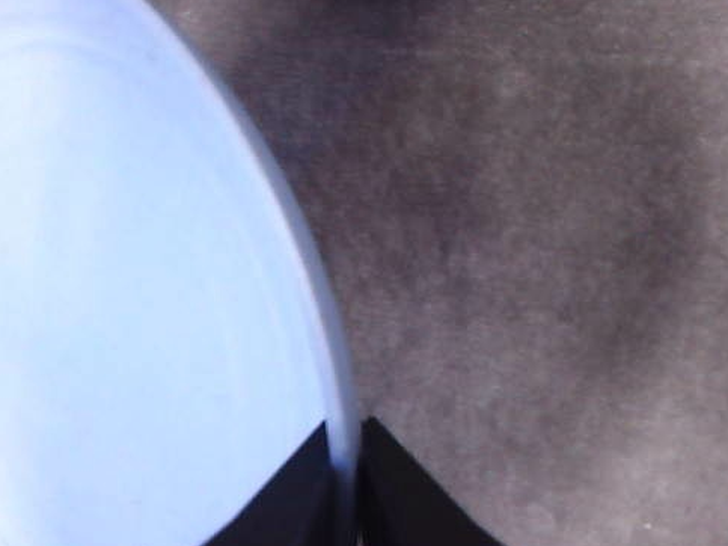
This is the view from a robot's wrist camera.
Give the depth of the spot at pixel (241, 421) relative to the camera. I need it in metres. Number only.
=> 0.142
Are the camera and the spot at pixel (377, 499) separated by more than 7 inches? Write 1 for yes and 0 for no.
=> 0
